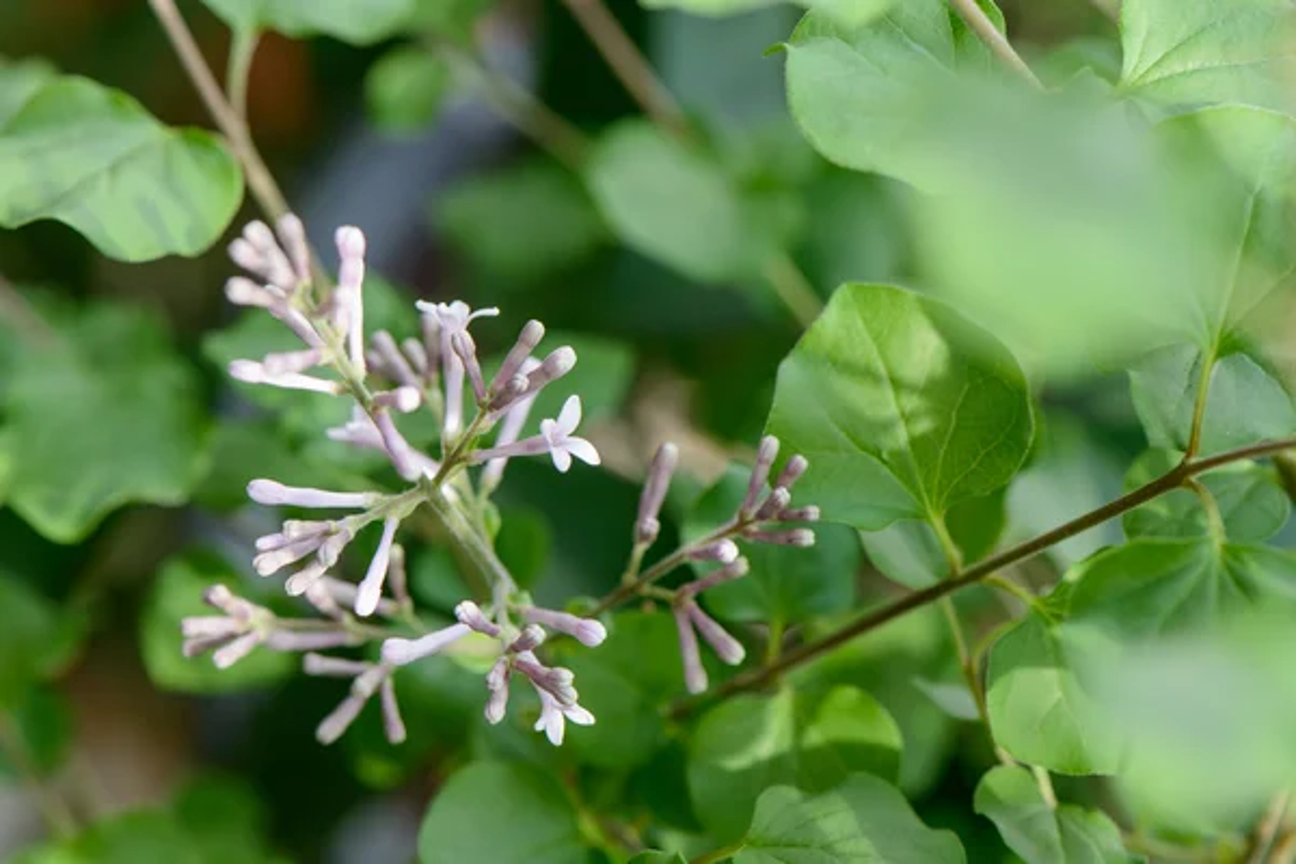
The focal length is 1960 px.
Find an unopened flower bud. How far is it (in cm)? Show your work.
Pixel: (655, 493)
Opposite edges: (640, 543), (668, 441)
Span in the image = √((668 - 640)² + (543 - 441)²) = 106 px
Actual span ≈ 1.1 cm
Depth = focal length × actual span / span in the image = 1960 × 1.1 / 106 = 20.3 cm
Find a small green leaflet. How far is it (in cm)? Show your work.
Pixel: (899, 409)
Opposite edges: (778, 381), (1031, 437)
Span in the image = √((1031 - 778)² + (437 - 381)²) = 259 px
Actual span ≈ 2.6 cm
Depth = focal length × actual span / span in the image = 1960 × 2.6 / 259 = 19.7 cm
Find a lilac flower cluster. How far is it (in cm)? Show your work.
Pixel: (441, 493)
Opposite edges: (230, 368), (739, 662)
Span in the image = √((739 - 230)² + (662 - 368)²) = 588 px
Actual span ≈ 5.8 cm
Depth = focal length × actual span / span in the image = 1960 × 5.8 / 588 = 19.3 cm
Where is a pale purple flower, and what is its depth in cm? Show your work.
Pixel: (450, 359)
Opposite edges: (452, 303), (452, 437)
Span in the image = 437 - 303 = 134 px
Actual span ≈ 1.3 cm
Depth = focal length × actual span / span in the image = 1960 × 1.3 / 134 = 19.0 cm
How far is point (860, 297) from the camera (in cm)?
19.5
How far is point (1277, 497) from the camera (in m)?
0.212
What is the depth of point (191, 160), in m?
0.228
